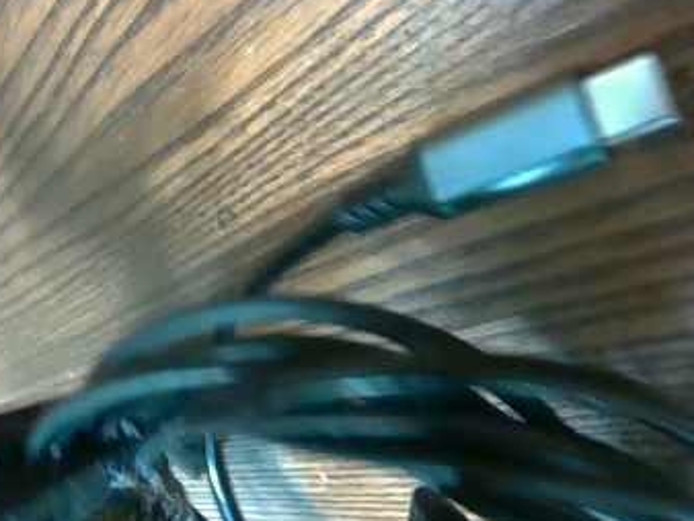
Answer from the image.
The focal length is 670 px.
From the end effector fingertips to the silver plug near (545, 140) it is 6 cm.
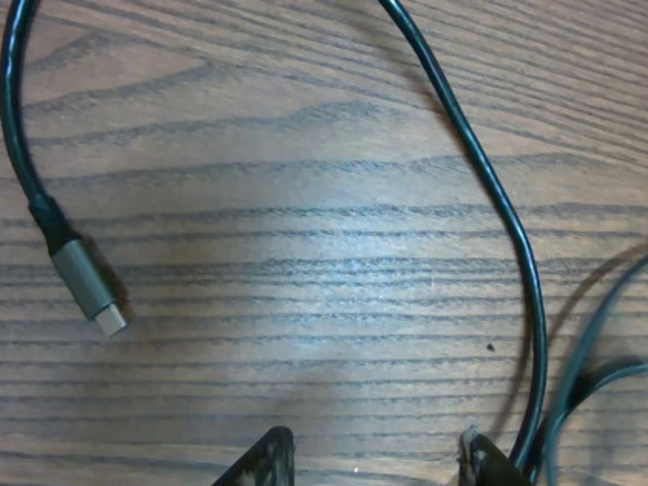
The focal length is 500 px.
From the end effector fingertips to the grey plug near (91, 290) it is 10 cm.
